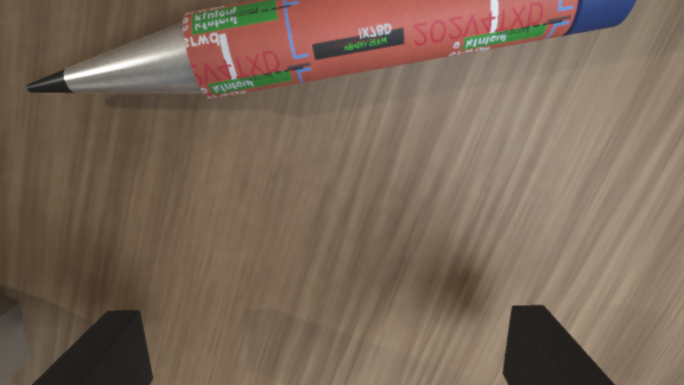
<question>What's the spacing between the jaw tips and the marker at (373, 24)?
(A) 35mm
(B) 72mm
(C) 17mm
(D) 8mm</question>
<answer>(B) 72mm</answer>
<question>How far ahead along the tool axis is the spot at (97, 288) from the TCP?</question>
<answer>19mm</answer>
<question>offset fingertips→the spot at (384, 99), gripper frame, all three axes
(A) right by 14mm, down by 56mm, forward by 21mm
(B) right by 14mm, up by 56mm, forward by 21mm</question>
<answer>(B) right by 14mm, up by 56mm, forward by 21mm</answer>
